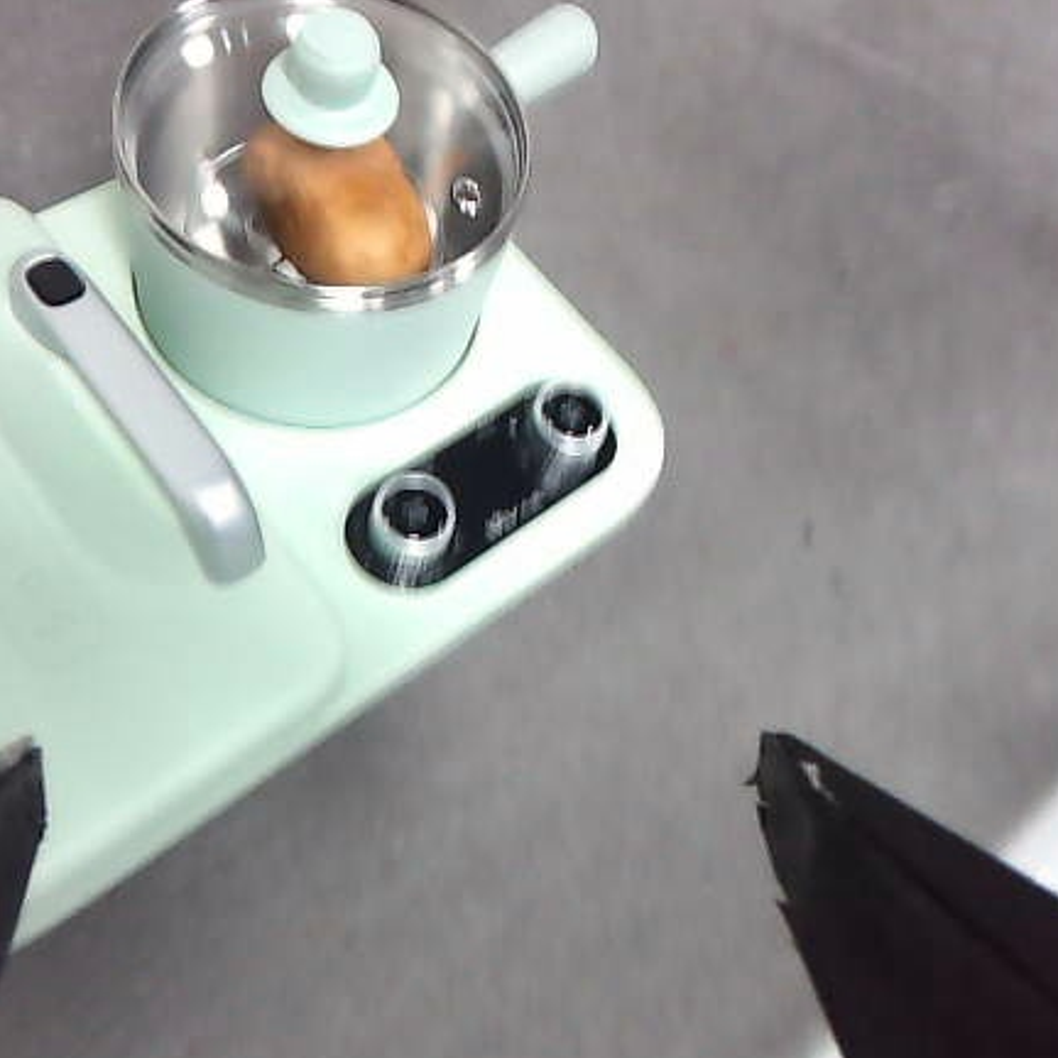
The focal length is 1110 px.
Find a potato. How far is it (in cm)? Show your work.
Location: (344, 206)
Opposite edges: (269, 230), (405, 172)
Span in pixels = sqrt((405 - 269)^2 + (230 - 172)^2) = 148 px
True span ≈ 5.6 cm
Distance from the camera = focal length * true span / span in pixels = 1110 * 5.6 / 148 = 42.0 cm
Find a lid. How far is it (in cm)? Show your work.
Location: (339, 60)
Opposite edges: (113, 142), (525, 142)
Span in pixels = 525 - 113 = 412 px
True span ≈ 15.4 cm
Distance from the camera = focal length * true span / span in pixels = 1110 * 15.4 / 412 = 41.5 cm
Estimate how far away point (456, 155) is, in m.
0.437
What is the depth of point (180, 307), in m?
0.419
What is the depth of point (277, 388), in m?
0.436
